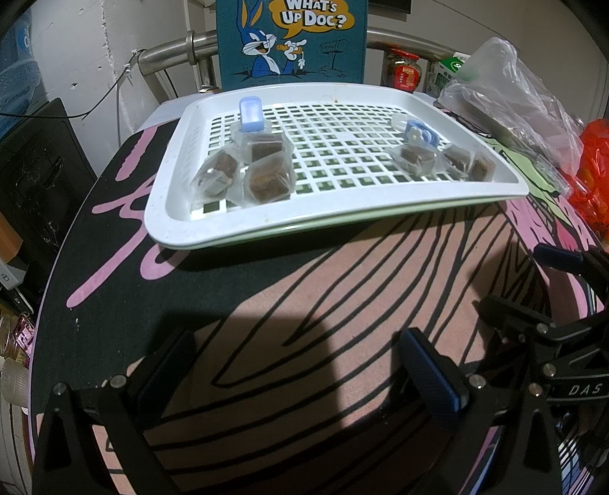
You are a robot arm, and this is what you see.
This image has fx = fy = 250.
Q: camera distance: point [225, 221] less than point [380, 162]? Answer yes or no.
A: Yes.
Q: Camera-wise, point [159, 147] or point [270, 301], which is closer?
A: point [270, 301]
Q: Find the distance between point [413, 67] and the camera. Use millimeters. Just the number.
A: 389
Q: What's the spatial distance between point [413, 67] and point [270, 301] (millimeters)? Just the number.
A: 560
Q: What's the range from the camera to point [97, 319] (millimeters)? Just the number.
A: 108
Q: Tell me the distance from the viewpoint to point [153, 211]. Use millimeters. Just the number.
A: 117
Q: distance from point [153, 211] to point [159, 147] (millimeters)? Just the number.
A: 183
